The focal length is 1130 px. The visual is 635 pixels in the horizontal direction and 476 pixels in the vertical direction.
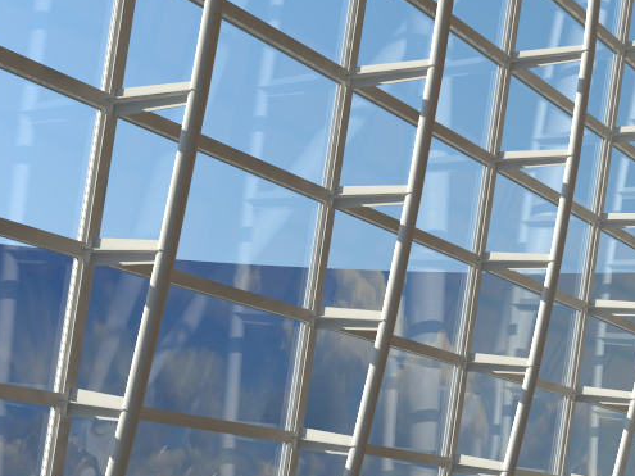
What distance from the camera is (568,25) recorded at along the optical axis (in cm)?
1425

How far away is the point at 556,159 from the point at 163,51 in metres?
5.02

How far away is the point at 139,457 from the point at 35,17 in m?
3.36

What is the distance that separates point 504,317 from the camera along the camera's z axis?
1320 centimetres

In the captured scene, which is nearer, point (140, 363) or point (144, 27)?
point (140, 363)

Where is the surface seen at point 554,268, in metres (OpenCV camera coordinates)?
(2.46, 0.34, 12.00)

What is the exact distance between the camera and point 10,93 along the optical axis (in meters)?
7.91

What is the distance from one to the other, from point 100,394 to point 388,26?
5133mm

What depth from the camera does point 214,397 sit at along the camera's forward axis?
9.45m

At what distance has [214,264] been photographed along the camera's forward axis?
31.0 feet

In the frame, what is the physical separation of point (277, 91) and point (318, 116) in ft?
1.94

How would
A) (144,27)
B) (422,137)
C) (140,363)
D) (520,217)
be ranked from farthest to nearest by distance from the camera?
(520,217) > (422,137) > (144,27) > (140,363)

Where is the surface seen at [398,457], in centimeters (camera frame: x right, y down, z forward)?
(83, 223, 1142)

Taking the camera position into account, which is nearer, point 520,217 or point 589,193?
point 520,217

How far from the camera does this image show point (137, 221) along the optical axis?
8.80 metres

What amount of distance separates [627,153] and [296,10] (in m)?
6.88

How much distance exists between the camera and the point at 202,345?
9.33 metres

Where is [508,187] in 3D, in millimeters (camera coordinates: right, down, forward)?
(2157, -540, 13205)

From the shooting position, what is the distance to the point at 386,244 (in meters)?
11.4

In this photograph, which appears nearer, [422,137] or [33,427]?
[33,427]

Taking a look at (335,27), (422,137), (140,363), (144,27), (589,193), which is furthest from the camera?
(589,193)

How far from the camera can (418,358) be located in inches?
466

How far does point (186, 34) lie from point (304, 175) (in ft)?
5.88
